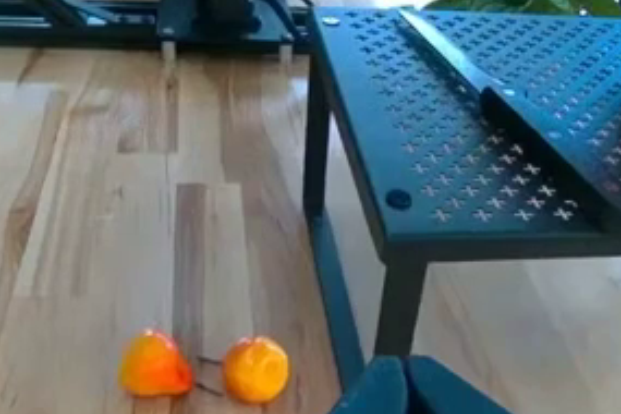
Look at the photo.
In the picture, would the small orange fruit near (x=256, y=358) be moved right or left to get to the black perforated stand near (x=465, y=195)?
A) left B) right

B

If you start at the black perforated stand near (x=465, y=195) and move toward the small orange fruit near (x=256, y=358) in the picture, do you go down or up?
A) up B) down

B

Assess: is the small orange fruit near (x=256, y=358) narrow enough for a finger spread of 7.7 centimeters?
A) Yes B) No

A

